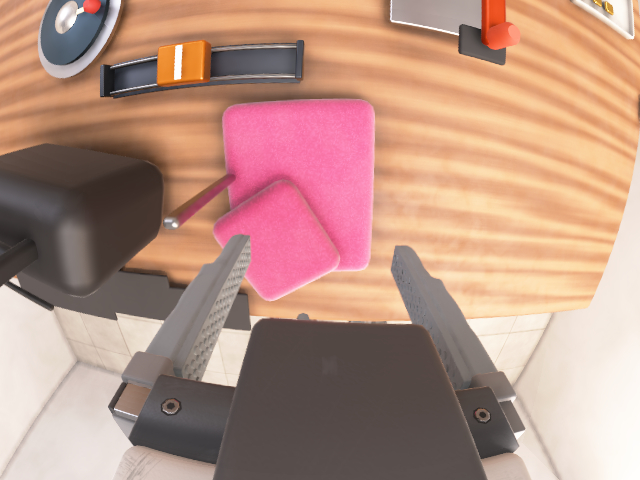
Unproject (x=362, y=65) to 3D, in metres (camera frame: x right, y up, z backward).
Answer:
(0.051, 0.209, -0.315)

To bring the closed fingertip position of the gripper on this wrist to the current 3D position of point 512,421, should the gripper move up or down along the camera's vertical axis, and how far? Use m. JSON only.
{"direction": "down", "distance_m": 0.042}

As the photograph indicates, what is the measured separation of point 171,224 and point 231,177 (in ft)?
0.47

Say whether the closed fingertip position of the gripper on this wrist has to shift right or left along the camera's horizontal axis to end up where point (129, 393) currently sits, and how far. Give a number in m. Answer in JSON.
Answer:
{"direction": "left", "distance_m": 0.050}

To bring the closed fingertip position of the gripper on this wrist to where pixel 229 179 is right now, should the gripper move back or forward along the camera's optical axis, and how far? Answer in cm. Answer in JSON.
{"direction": "forward", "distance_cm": 14.3}

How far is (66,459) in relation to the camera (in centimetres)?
89.9

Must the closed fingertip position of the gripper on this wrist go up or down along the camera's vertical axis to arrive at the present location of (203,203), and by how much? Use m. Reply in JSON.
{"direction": "up", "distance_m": 0.038}

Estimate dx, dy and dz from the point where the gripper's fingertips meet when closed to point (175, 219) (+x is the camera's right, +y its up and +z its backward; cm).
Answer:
(-10.1, 2.2, -2.2)

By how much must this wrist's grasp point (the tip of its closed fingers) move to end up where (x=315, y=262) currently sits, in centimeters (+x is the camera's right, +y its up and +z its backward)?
(-0.7, -1.9, -18.4)

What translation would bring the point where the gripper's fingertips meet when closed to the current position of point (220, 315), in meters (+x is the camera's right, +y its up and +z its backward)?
(-0.041, -0.022, 0.057)

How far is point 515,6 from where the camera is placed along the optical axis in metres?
0.26

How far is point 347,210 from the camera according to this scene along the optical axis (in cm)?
35.3

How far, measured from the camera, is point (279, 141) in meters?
0.32

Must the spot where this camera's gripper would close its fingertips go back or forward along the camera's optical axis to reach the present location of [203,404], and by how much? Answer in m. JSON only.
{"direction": "back", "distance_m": 0.116}

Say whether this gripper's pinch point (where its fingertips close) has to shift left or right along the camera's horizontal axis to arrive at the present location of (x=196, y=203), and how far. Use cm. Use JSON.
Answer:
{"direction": "left", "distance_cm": 10.1}

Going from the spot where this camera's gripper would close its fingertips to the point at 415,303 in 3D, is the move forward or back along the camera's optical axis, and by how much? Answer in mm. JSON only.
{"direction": "back", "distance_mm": 43}

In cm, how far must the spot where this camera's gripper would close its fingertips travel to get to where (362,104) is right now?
21.6

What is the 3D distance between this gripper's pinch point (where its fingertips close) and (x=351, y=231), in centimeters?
19.9

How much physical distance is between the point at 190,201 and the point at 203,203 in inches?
0.55
